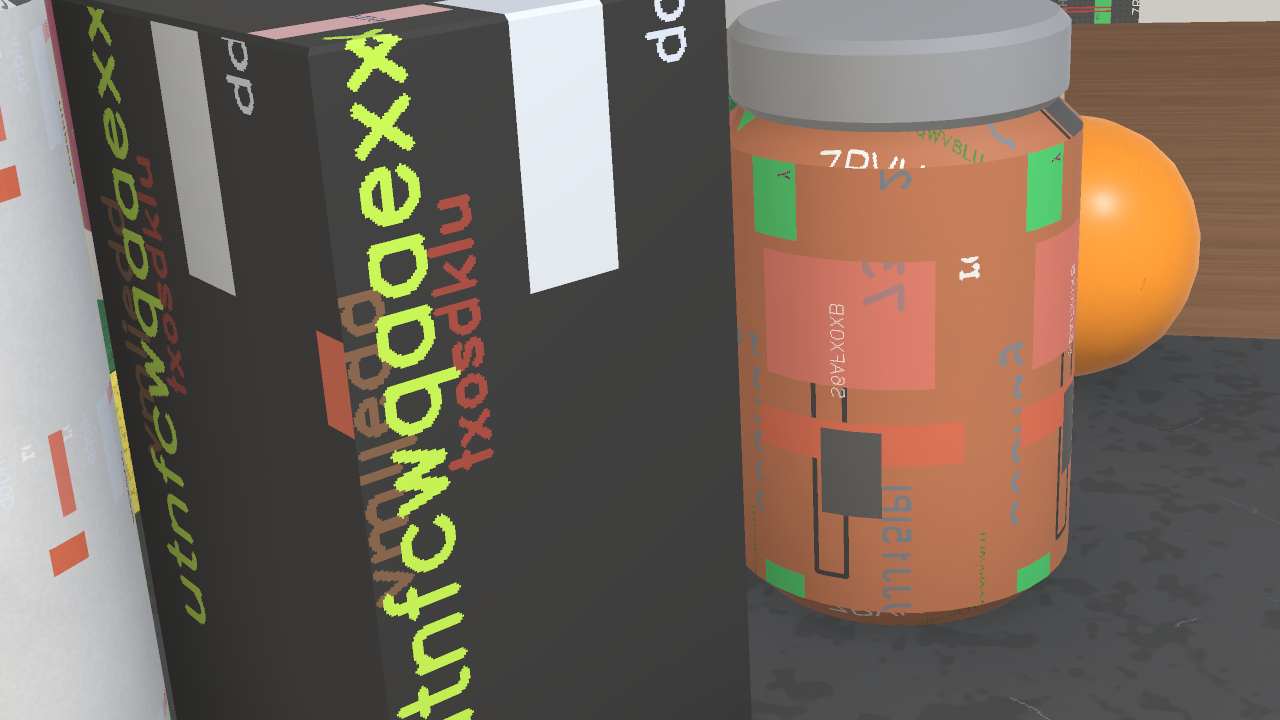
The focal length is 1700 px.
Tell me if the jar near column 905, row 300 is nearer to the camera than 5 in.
No.
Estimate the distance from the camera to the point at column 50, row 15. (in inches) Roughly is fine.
Maybe 17 in.
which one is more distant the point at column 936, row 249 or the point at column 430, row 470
My answer is the point at column 936, row 249.
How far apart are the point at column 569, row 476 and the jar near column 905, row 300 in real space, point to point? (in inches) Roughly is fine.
3 in or so.
